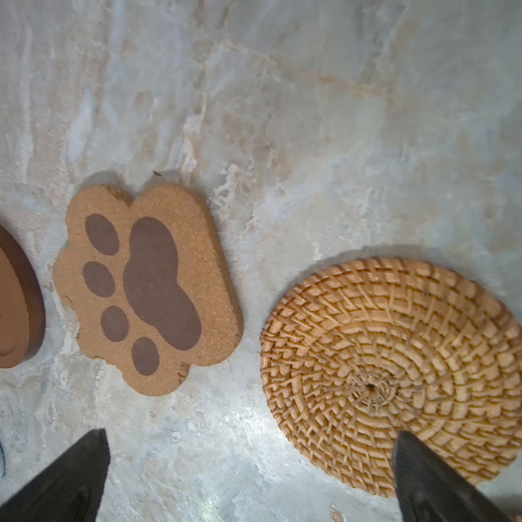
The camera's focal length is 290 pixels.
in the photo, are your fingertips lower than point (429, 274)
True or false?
True.
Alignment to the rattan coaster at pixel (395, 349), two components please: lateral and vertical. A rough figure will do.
Shift 65 mm to the right and 9 mm up.
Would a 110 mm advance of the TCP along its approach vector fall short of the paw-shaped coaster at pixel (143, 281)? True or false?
False.
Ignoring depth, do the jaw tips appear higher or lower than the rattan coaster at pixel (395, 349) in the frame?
The jaw tips are lower in the frame.
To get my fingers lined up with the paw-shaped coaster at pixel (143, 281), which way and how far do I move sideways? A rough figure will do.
I'd say 52 mm to the left.
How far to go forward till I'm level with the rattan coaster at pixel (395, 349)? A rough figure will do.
I'd say 35 mm.
